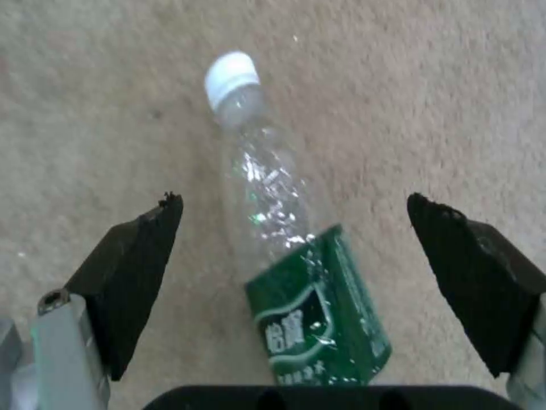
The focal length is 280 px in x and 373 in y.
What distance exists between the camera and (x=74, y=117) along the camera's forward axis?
0.583 feet

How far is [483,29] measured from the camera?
0.827 ft

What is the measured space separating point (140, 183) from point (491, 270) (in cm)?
18.4

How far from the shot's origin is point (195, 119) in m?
0.192

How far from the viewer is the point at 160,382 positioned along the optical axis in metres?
0.170

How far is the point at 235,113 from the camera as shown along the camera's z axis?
164 millimetres

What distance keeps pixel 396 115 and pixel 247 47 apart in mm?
125

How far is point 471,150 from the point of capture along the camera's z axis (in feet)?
0.770

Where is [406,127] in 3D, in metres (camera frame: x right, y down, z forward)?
(0.108, -0.048, 0.224)

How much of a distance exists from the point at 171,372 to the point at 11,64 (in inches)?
7.03

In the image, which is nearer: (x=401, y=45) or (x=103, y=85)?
(x=103, y=85)

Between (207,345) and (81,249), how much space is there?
9.1 cm

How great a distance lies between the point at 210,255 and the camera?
0.184 m

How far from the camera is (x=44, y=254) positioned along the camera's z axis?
0.545 feet

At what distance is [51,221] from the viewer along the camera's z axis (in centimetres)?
16.9

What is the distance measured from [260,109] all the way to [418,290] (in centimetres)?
15.7

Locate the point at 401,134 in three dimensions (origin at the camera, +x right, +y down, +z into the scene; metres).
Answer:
(0.103, -0.044, 0.223)

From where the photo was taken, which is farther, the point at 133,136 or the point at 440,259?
the point at 133,136

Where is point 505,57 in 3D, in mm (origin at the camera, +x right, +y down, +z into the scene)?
(213, -103, 253)

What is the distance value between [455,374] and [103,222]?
26.4cm

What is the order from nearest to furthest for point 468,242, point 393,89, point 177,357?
point 468,242 < point 177,357 < point 393,89

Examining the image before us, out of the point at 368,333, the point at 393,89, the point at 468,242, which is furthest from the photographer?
the point at 393,89

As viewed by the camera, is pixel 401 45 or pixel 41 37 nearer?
pixel 41 37
